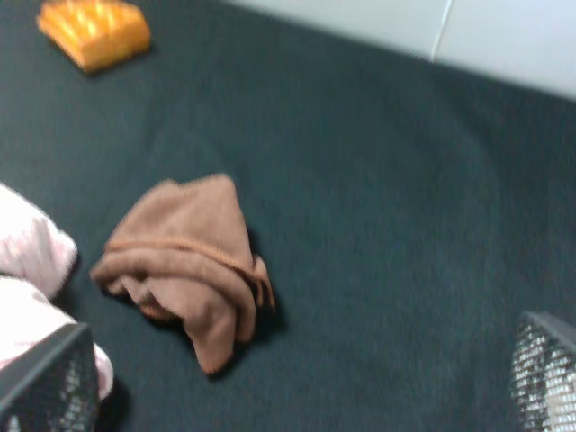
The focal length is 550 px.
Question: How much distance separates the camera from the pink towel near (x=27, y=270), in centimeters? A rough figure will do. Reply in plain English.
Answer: Approximately 37 cm.

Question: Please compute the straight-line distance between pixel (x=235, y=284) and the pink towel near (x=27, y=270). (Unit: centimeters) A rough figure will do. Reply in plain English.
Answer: Estimated: 14 cm.

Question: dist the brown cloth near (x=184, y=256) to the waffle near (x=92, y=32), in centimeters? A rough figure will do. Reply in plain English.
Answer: Roughly 31 cm in a straight line.

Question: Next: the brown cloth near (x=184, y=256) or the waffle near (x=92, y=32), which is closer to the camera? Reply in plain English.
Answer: The brown cloth, by the look of it.

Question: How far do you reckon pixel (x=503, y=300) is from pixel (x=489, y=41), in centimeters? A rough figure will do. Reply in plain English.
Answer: Roughly 32 cm.

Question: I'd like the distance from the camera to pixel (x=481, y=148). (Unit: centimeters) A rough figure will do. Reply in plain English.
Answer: Estimated at 55 cm.

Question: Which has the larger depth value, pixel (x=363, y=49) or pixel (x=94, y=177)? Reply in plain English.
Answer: Pixel (x=363, y=49) lies farther out.

